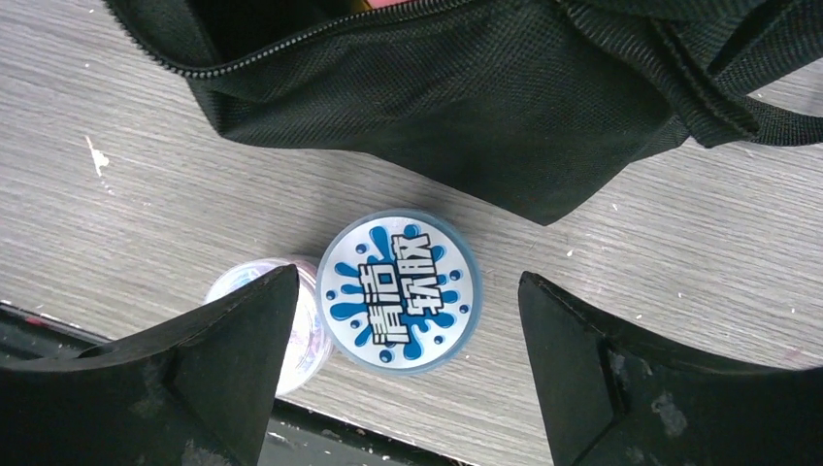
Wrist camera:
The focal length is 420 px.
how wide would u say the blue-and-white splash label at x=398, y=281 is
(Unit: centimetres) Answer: 6.0cm
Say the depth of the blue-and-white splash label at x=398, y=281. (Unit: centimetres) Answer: 16.0cm
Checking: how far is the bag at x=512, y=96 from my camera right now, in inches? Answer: 3.9in
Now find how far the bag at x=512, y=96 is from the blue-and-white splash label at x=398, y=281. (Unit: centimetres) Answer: 8.5cm
